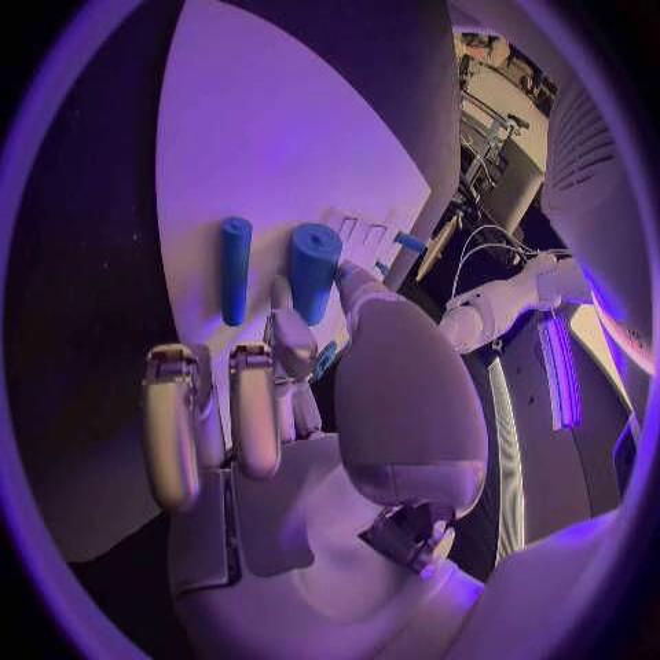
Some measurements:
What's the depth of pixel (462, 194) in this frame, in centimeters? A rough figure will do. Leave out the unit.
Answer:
62
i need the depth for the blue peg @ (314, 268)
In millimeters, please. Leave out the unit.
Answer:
109
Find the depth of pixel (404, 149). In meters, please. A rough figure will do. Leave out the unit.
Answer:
0.14
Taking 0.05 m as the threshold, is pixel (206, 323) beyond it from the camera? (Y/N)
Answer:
Y
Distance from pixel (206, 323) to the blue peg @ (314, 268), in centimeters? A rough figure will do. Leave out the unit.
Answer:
7
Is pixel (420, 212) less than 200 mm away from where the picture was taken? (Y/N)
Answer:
N
